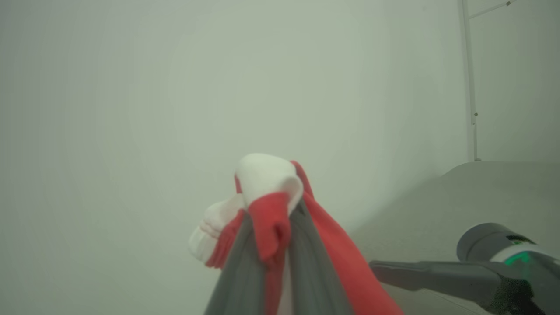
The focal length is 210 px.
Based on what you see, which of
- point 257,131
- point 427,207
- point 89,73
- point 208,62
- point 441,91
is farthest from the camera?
point 441,91

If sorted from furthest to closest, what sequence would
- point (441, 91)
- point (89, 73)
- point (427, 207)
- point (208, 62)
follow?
point (441, 91), point (427, 207), point (208, 62), point (89, 73)

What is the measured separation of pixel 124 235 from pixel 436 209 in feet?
2.913

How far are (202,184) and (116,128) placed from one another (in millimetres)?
214

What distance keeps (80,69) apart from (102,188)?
23.4 centimetres

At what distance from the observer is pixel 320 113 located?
69.9cm

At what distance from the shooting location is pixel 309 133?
2.253 ft

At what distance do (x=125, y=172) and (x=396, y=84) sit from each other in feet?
3.176

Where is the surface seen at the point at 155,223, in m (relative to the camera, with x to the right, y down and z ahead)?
(-0.288, 0.129, 0.478)

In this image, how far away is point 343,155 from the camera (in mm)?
768

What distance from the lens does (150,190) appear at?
0.469 m

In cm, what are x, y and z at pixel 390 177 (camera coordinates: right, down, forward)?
(43.3, 4.5, 84.6)

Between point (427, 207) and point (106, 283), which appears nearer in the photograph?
point (106, 283)

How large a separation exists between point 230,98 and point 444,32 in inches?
44.96

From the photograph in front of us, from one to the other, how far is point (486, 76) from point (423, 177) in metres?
0.591

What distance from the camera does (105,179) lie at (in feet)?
1.385

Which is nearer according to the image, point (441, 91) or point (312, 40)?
point (312, 40)

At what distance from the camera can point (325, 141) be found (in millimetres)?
724

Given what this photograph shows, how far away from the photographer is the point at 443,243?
520mm

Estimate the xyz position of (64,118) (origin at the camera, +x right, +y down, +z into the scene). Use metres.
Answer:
(-0.409, -0.091, 0.380)

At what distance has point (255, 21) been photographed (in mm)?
560

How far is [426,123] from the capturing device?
3.182 feet
